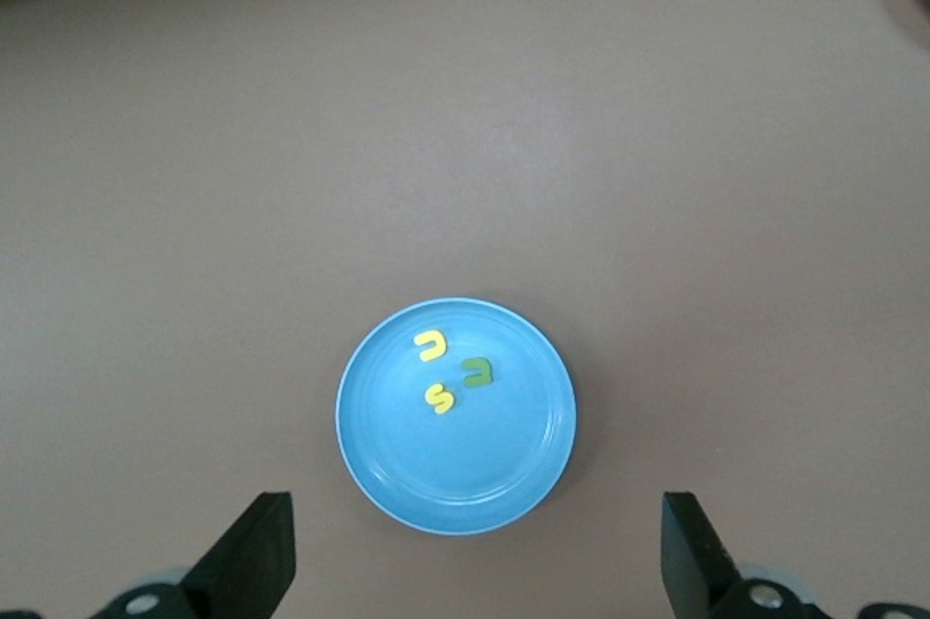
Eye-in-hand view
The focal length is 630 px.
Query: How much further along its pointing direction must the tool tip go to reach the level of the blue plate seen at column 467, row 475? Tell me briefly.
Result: Around 35.3 cm forward.
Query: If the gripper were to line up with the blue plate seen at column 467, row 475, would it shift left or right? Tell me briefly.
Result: Left, I think.
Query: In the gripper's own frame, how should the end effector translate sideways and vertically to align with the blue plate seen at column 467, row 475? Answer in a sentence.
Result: It's 3.5 cm left and 14.4 cm down.
